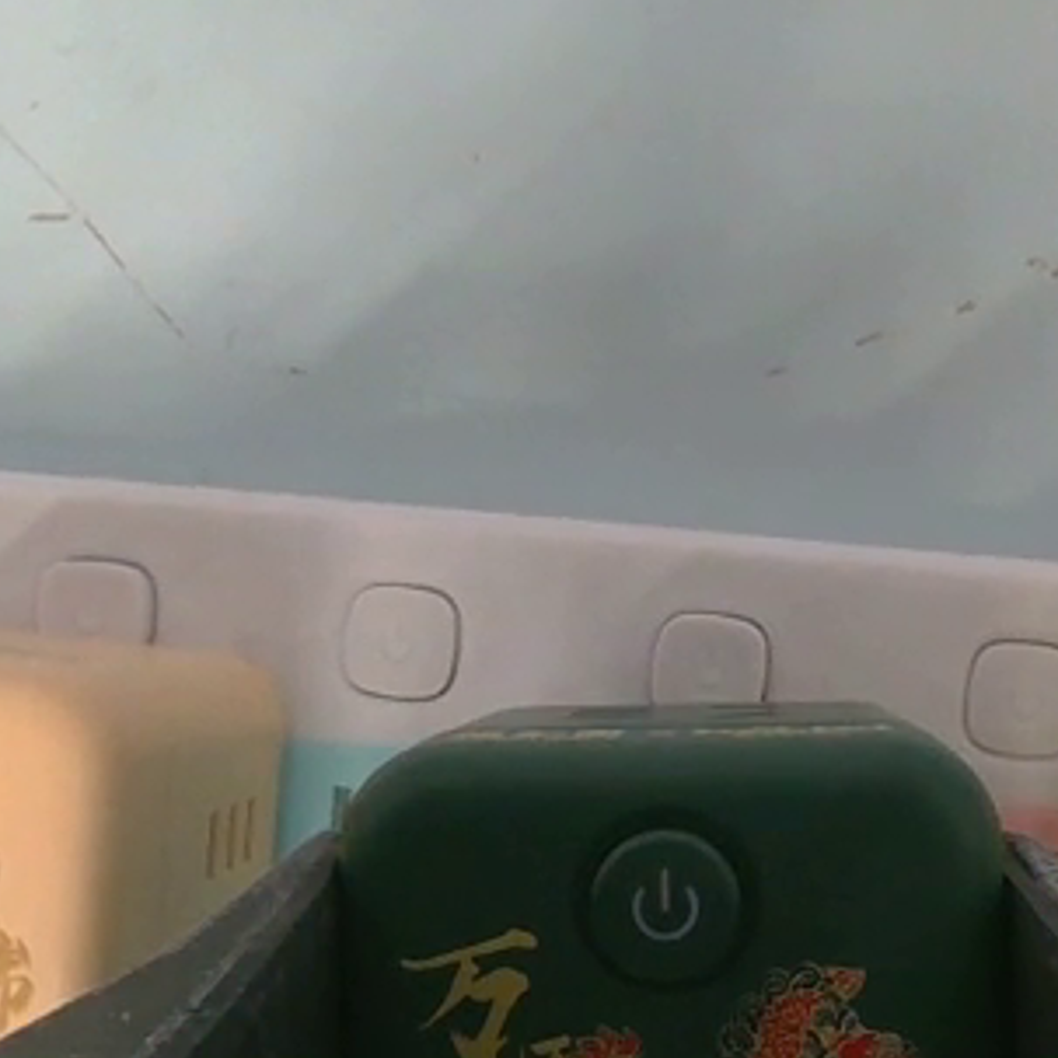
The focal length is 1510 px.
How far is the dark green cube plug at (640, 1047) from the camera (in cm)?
12.4
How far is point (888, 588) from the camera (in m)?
0.20
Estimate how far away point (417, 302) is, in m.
0.23
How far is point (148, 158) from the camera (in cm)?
23.1
